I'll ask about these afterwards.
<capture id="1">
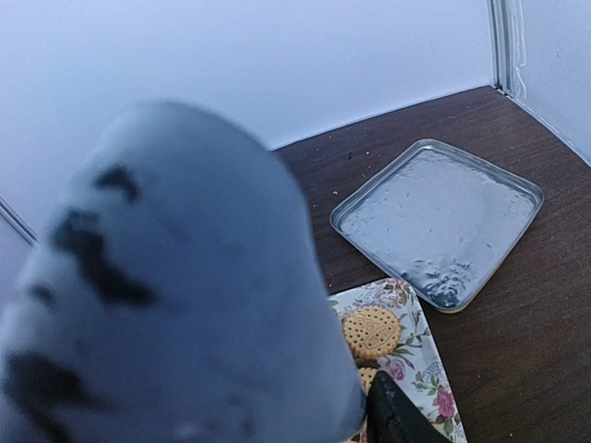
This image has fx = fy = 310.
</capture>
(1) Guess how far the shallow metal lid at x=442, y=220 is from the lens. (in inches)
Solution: About 12.0 in.
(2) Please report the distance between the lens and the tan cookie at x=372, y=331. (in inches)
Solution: About 9.5 in.
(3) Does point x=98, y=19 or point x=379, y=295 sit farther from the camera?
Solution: Point x=98, y=19.
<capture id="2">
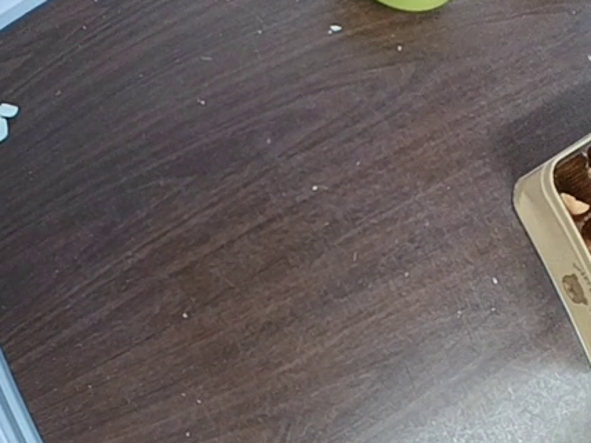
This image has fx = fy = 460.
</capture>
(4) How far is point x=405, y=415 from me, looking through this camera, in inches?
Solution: About 12.1 in.
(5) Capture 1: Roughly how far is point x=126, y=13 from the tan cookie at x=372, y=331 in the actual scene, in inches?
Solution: About 21.6 in.
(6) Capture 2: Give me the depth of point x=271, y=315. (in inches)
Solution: About 12.5 in.
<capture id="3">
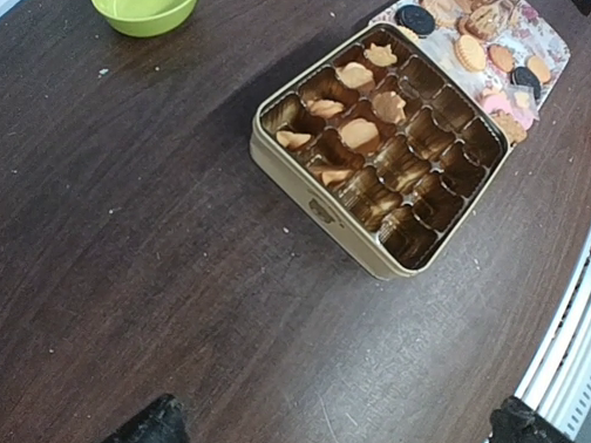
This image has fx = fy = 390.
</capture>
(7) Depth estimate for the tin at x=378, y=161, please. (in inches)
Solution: About 13.0 in.
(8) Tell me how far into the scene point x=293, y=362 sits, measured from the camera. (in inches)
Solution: About 12.4 in.
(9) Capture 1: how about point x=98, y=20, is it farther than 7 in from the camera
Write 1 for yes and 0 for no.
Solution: 1
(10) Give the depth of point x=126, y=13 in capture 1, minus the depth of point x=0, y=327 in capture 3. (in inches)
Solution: 3.7 in.
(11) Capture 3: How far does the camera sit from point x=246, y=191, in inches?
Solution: About 13.3 in.
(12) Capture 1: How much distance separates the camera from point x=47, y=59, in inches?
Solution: About 15.1 in.
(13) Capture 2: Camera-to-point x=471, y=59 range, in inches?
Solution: About 14.5 in.
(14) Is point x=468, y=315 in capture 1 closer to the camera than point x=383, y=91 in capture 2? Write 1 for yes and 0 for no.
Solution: 1
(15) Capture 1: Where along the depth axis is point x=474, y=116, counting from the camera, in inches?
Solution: About 16.1 in.
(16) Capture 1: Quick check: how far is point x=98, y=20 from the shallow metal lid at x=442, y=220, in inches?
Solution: About 22.9 in.
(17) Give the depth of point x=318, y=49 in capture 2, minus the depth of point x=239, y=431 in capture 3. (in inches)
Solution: 2.8 in.
